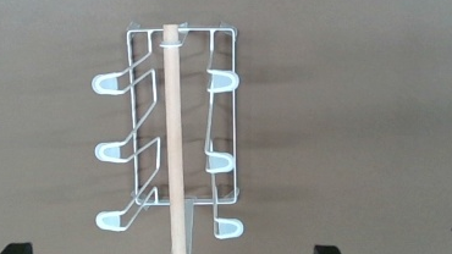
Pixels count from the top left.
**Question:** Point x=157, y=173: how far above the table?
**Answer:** 0 inches.

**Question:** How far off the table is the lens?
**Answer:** 23 inches.

